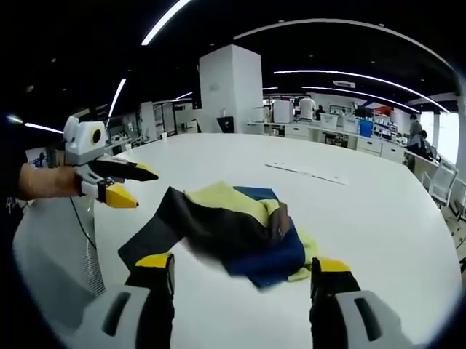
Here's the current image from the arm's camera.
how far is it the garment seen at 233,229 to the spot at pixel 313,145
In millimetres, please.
About 848 mm.
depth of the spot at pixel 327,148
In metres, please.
About 0.779 m.
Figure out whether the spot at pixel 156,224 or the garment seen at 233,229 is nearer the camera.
The garment seen at 233,229.
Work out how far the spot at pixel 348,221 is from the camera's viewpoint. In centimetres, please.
About 24.7 cm.
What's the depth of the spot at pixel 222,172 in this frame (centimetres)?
About 50.7 cm.
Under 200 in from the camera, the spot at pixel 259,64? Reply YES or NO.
YES.
